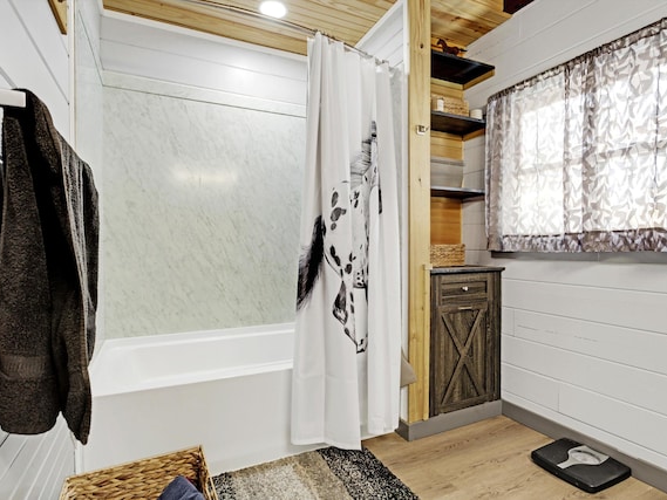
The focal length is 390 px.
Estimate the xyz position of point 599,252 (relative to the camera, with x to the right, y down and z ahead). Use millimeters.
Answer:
(1395, 12, 2032)

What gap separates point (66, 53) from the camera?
149 cm

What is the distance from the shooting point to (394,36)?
7.72ft

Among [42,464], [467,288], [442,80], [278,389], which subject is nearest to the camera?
[42,464]

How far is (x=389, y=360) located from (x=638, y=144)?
159 centimetres

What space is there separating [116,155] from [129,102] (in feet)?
1.12

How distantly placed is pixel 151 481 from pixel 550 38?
2952 mm

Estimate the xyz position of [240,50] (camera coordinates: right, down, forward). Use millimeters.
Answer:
(-650, -1400, 2751)

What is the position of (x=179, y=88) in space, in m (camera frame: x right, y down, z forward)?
(-1.01, -1.06, 2.57)

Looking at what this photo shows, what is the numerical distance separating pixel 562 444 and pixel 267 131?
2.67m

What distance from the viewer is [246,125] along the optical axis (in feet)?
9.06

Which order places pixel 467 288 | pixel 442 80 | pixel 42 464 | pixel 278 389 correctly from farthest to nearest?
pixel 442 80 → pixel 467 288 → pixel 278 389 → pixel 42 464

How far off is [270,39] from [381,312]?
204cm

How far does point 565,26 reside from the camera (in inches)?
86.7

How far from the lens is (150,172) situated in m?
2.51

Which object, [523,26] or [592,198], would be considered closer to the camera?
[592,198]

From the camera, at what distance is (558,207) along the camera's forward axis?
7.27 ft

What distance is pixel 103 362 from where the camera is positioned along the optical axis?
2.11m

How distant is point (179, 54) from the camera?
2.58m

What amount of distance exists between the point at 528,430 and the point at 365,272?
1444 millimetres

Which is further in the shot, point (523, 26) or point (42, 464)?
point (523, 26)

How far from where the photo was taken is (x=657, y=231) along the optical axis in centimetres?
174
